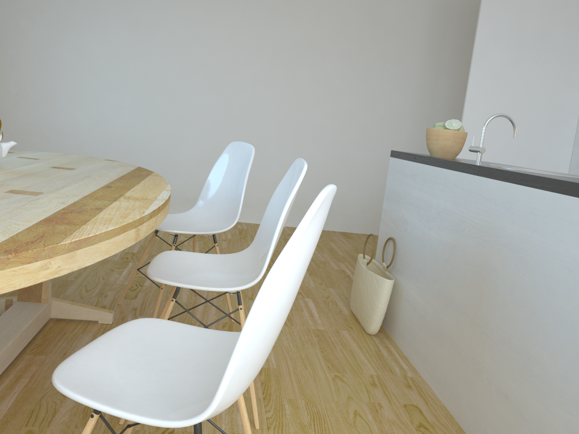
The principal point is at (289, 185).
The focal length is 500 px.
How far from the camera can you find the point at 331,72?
502cm

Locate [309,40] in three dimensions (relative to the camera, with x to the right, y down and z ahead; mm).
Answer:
(193, -1436, 4952)

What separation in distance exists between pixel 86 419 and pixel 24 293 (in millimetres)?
856

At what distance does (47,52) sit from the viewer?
15.3 ft

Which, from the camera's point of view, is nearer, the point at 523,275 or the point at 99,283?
the point at 523,275

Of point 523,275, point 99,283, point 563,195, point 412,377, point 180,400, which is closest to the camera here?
point 180,400

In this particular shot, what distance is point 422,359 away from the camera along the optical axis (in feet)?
7.24

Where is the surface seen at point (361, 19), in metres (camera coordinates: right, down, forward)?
(0.71, -1.66, 4.99)

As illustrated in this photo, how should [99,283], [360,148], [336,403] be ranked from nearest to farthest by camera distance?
[336,403] → [99,283] → [360,148]

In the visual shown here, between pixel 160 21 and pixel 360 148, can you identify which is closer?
pixel 160 21

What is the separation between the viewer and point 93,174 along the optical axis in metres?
1.97

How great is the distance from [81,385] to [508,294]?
4.27 ft

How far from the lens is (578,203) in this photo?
53.6 inches

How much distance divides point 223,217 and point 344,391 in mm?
1042

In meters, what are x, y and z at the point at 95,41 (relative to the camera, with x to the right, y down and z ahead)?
(-1.82, -1.35, 4.69)

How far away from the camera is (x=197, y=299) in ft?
9.11

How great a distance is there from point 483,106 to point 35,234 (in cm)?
355

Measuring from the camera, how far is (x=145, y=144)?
4.87m

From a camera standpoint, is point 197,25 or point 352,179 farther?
point 352,179

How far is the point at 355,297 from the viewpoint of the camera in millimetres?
2772

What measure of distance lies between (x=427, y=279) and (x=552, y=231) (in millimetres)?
845

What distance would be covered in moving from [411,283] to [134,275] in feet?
4.55

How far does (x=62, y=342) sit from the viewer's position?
2.09m
